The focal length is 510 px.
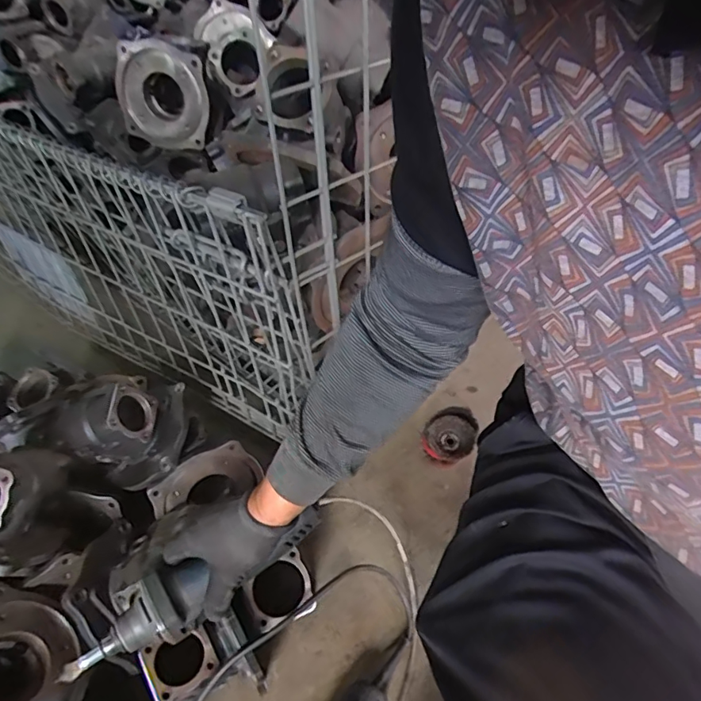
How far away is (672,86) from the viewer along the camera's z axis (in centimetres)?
16.9

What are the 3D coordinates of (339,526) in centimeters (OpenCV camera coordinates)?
(-1.6, 26.3, 76.2)

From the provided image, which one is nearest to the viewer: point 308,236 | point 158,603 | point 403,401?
point 403,401

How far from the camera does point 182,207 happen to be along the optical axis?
1.665 feet

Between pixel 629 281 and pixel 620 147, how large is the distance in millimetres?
55

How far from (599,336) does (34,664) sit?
65.9cm

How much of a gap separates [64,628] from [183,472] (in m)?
0.21

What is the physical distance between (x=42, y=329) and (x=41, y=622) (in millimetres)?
701

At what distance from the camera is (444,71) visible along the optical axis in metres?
0.22

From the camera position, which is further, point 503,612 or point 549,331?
point 503,612

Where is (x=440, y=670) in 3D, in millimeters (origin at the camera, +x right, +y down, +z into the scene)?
(55, 197, 314)

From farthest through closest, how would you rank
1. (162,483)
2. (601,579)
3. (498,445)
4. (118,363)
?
(118,363), (162,483), (498,445), (601,579)

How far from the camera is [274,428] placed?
2.441 ft

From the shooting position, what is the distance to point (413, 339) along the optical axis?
1.387 feet

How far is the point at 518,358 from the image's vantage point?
84.9 cm

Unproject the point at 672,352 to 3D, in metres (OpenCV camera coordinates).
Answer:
(0.132, 0.001, 0.210)

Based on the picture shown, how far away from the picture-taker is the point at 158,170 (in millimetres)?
879

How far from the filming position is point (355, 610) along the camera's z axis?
2.273 feet

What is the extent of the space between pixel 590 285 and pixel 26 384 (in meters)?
0.87

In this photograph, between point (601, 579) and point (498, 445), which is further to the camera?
point (498, 445)

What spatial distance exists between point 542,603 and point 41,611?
0.56m

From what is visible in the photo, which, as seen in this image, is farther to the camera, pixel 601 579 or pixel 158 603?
pixel 158 603

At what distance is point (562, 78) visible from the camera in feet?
0.64
